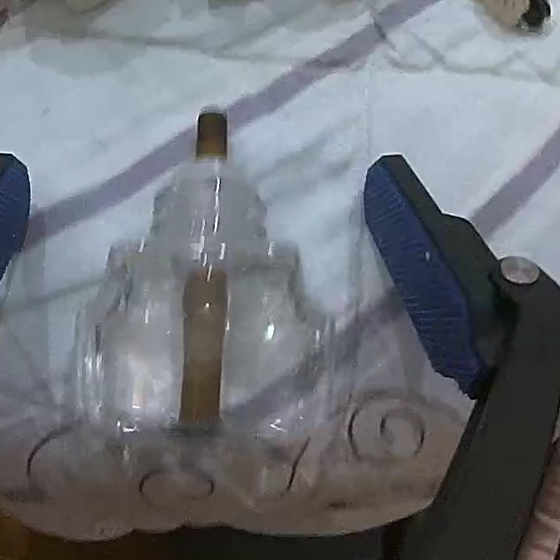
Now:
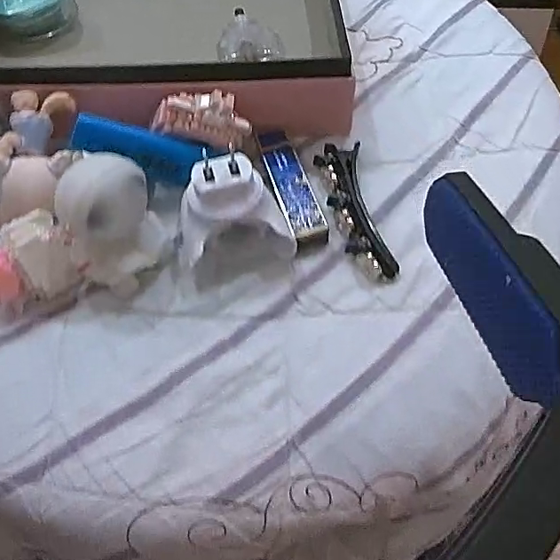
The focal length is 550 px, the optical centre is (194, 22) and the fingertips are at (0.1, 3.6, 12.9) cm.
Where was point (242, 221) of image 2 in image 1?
out of view
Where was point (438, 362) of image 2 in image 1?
out of view
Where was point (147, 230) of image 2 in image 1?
out of view
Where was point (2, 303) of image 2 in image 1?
out of view
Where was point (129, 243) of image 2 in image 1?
out of view
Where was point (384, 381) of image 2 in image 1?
[535, 207]
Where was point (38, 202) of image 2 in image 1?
out of view
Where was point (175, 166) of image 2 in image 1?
out of view
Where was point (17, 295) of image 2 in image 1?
out of view
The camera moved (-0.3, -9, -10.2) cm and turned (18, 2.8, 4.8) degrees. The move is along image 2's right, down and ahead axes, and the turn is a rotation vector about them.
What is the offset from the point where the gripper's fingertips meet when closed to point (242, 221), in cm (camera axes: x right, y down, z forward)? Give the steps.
Same point in image 1: out of view, so can't triangulate
Estimated depth ≈ 25.4 cm
Right of the camera ≈ 2.4 cm
Down from the camera ≈ 9.7 cm
Offset = (right, down, depth) - fingertips = (2.4, 9.7, 25.4) - (0.1, 3.6, 12.9) = (2.3, 6.1, 12.5) cm
If I closed now, would that point be between the fingertips? no
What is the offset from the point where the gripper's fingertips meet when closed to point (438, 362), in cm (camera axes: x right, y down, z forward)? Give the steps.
Same point in image 1: out of view, so can't triangulate
Estimated depth ≈ 19.7 cm
Right of the camera ≈ 11.1 cm
Down from the camera ≈ 15.5 cm
Offset = (right, down, depth) - fingertips = (11.1, 15.5, 19.7) - (0.1, 3.6, 12.9) = (11.0, 11.9, 6.8) cm
If I closed now, would that point be between the fingertips? no
